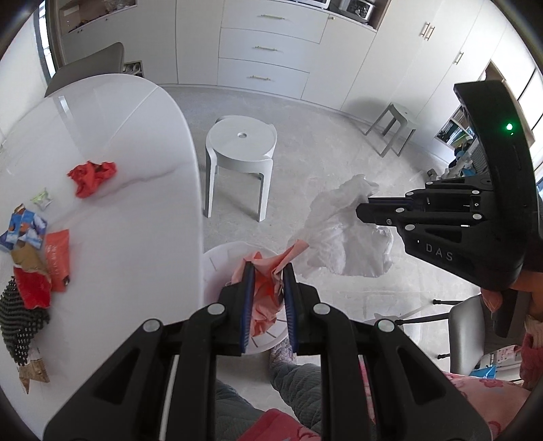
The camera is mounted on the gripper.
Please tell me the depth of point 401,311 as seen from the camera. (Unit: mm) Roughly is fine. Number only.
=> 990
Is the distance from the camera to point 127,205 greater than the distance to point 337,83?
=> no
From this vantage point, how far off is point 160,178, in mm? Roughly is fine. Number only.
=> 256
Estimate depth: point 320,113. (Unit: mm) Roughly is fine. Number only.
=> 1704
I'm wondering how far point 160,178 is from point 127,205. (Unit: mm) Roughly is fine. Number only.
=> 59
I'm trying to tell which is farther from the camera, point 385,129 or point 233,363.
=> point 385,129
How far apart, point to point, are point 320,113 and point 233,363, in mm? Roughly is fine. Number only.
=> 1981
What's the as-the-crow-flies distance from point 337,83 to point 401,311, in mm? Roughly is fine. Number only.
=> 1830
